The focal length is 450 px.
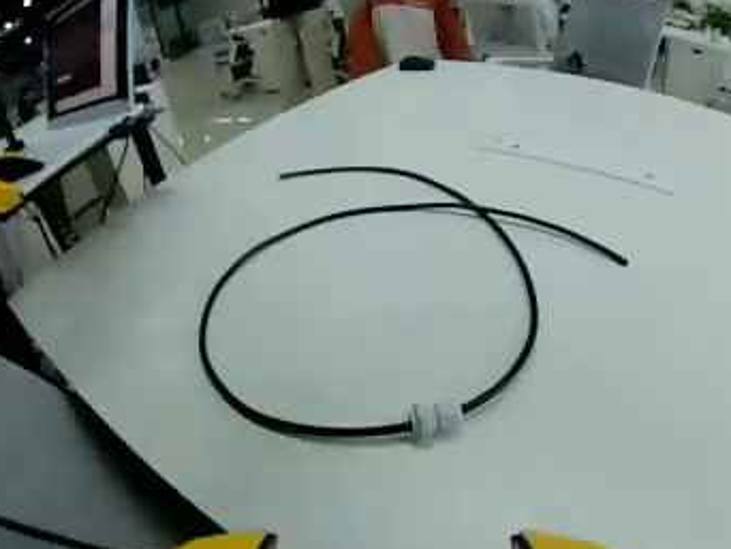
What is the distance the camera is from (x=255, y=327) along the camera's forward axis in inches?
14.43

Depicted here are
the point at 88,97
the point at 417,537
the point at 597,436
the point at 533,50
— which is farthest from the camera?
the point at 533,50

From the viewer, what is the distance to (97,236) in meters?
0.604

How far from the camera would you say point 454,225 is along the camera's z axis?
434 millimetres

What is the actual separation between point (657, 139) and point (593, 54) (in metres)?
0.930

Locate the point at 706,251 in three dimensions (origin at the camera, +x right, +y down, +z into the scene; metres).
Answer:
(0.329, -0.036, 0.349)

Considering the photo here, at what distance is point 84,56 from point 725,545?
94.9 centimetres

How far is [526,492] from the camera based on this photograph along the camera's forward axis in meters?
0.215

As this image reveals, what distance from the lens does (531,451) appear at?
9.25 inches

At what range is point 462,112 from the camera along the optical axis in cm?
70.8

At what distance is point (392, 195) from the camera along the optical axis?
50.4cm

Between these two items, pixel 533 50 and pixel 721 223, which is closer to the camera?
pixel 721 223

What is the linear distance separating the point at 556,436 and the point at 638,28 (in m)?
1.443

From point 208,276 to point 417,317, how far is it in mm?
226

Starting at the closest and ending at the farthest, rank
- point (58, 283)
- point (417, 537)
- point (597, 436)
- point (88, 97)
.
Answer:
1. point (417, 537)
2. point (597, 436)
3. point (58, 283)
4. point (88, 97)

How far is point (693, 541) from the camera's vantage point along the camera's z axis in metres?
0.163

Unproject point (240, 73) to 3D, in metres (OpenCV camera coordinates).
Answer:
(-1.273, -2.059, 4.139)

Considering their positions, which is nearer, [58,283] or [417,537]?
[417,537]

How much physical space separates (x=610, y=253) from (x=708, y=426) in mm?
186

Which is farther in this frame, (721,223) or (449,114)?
(449,114)

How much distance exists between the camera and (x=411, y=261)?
39.9 cm

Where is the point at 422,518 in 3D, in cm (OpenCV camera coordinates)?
(2.9, 13.0, 21.6)

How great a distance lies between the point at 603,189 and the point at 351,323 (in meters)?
0.331
